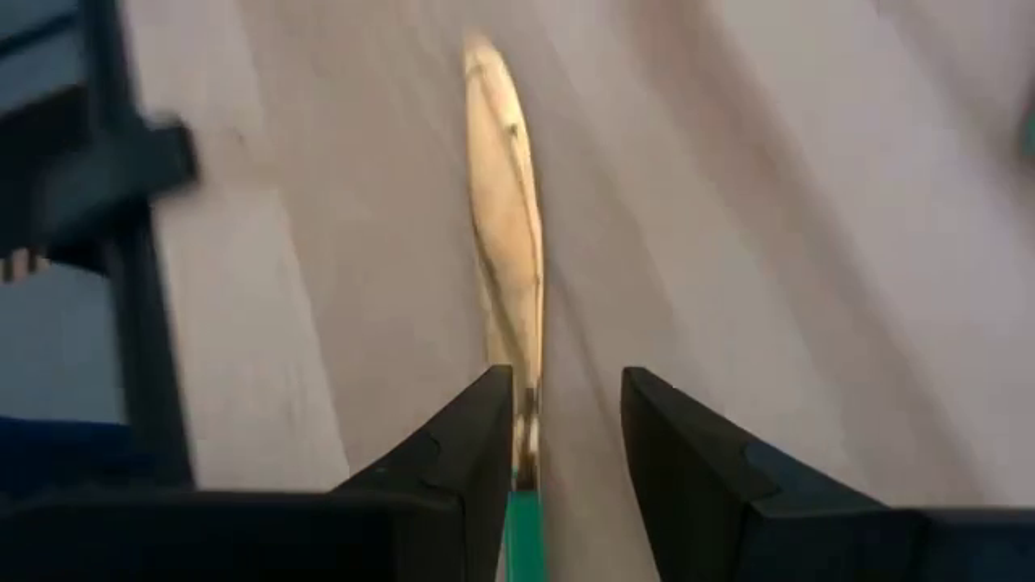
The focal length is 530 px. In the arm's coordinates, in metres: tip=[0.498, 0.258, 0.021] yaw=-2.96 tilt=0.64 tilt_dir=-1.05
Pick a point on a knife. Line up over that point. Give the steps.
Knife: pixel (505, 267)
Going straight down, the gripper lands at: (585, 390)
Error right in the picture ≈ -0.019 m
Error up in the picture ≈ 0.031 m
Picture right, in the arm's axes = (cos(yaw), sin(yaw)) = (cos(-2.96), sin(-2.96)) = (-0.984, -0.181)
Picture up, in the arm's axes = (-sin(yaw), cos(yaw)) = (0.181, -0.984)
Move = error right × picture right + error up × picture up = -0.019 × (-0.984, -0.181) + 0.031 × (0.181, -0.984) = (0.024, -0.027) m
Target = tip + move = (0.498, 0.258) + (0.024, -0.027) = (0.522, 0.231) m
Length of the move = √(0.024² + (-0.027)²) = 0.036 m
Lined up before moving (within 0.02 m)? 0.036 ≥ 0.02, so no
